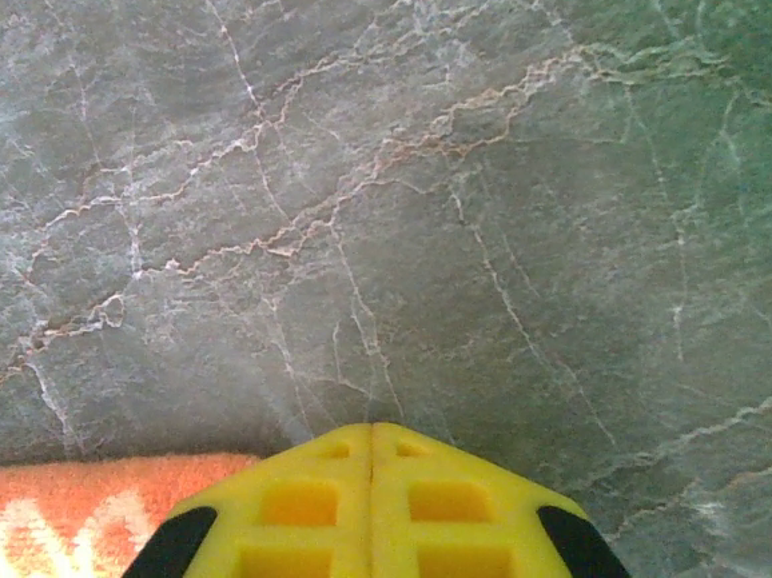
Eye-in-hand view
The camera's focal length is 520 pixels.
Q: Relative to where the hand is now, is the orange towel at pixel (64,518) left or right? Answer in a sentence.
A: I'd say left.
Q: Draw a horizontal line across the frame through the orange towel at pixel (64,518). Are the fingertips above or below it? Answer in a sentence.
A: In the frame, the fingertips are above the orange towel at pixel (64,518).
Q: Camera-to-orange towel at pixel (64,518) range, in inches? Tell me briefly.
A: 4.1 in from the camera.
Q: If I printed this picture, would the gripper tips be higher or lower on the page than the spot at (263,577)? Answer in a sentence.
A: The gripper tips are higher in the picture.
